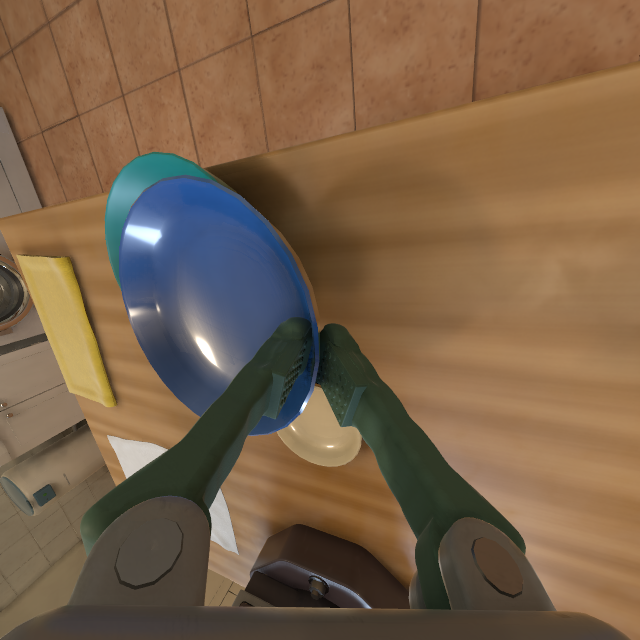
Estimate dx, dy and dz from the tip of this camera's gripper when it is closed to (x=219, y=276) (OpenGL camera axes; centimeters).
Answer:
(-5.4, 3.8, -2.3)

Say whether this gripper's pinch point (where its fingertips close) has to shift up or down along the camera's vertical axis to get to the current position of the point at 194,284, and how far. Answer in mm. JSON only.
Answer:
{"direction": "up", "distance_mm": 35}

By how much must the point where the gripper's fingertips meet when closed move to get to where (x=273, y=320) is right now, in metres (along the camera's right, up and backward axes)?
(-0.021, 0.012, -0.015)

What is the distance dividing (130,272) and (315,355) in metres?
0.132

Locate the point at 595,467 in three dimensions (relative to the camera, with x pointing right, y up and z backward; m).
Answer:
(0.208, -0.111, -0.205)

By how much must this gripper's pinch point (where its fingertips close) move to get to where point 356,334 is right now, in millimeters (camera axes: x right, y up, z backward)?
(37, -1, -109)

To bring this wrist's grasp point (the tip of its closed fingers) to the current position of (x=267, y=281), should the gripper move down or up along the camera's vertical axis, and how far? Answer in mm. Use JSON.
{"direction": "up", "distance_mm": 33}

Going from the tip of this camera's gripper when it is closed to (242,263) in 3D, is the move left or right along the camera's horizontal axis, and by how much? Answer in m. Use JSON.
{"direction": "left", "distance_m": 0.038}

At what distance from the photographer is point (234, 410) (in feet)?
0.250

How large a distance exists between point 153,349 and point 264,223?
13.2 cm

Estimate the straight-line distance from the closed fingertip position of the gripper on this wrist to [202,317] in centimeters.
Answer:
8.5

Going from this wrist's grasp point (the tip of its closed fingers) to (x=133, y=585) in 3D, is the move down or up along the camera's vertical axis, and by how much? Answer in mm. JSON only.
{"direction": "down", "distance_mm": 27}

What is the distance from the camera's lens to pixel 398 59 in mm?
789

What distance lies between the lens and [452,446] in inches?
9.64

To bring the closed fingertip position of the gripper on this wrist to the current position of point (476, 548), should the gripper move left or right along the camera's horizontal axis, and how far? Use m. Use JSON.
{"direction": "right", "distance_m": 0.036}

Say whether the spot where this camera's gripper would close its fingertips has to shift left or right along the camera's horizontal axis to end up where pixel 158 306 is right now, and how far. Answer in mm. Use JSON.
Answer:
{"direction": "left", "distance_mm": 104}

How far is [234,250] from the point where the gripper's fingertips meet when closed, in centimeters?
6.6

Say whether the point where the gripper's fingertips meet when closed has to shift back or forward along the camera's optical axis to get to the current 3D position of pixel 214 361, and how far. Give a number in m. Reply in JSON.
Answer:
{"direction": "forward", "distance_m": 0.051}

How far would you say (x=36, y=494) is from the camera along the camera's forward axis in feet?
5.661

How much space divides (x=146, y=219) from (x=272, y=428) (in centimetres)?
13.1
